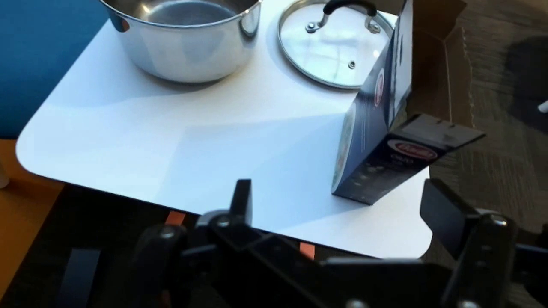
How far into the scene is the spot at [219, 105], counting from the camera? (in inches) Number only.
14.2

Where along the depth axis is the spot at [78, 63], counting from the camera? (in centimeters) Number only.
35.7

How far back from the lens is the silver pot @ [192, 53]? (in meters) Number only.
0.313

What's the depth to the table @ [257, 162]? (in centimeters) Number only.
33.4

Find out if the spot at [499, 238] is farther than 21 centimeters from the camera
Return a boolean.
false

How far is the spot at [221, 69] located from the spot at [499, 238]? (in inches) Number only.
12.1

